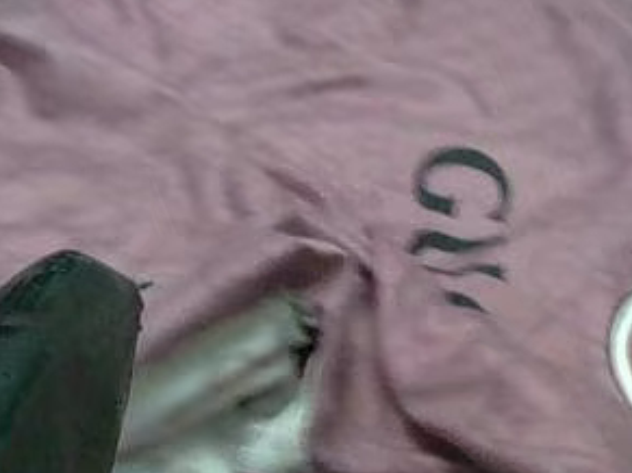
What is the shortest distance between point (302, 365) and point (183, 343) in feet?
0.134

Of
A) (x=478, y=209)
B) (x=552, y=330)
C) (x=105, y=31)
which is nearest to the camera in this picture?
(x=552, y=330)

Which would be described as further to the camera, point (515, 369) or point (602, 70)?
point (602, 70)

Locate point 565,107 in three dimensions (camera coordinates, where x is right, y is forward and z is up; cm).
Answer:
(12.7, 44.7, 6.5)

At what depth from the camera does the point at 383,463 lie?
239mm

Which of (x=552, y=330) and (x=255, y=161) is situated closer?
(x=552, y=330)

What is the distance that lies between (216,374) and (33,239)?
0.415 feet

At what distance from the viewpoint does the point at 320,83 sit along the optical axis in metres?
0.440

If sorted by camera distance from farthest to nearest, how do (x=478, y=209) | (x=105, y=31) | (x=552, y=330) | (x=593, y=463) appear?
(x=105, y=31)
(x=478, y=209)
(x=552, y=330)
(x=593, y=463)

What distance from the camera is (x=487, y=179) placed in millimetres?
399

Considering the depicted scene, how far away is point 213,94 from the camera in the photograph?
42.8 centimetres

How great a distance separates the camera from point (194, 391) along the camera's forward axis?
0.240 meters

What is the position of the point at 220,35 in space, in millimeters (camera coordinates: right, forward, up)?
(-49, 467, 104)

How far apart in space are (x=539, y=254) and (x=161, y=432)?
18.3 centimetres

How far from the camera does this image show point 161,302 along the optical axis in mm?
229

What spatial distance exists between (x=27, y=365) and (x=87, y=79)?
350 mm

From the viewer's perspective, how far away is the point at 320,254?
0.229m

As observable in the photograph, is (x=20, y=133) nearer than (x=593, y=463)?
No

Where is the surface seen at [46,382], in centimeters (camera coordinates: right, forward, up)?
(-2.2, 7.3, -1.2)

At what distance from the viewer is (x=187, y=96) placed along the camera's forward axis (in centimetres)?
42.2

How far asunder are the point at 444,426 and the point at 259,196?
152mm

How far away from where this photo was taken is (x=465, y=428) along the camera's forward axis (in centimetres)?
24.1

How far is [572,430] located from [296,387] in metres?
0.078
